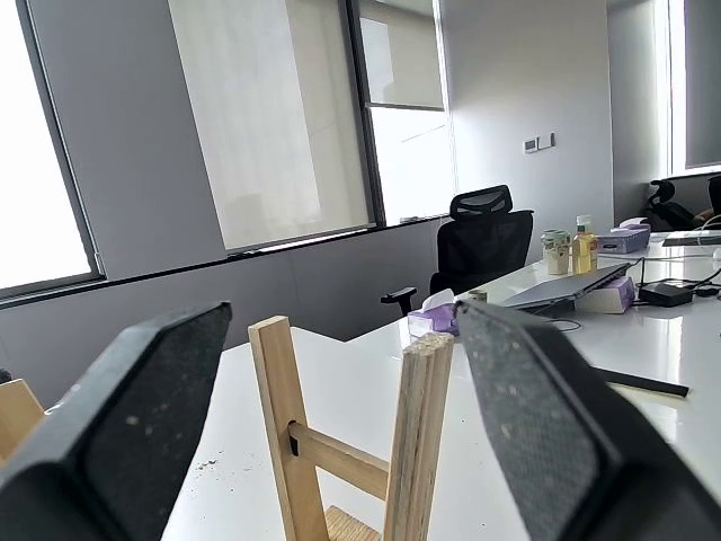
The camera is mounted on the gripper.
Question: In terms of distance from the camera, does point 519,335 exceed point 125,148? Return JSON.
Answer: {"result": false}

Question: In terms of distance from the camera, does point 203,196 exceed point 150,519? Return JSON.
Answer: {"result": true}

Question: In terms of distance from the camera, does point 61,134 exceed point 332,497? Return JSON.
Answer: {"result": true}

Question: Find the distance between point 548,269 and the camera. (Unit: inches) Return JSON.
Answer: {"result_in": 46.2}

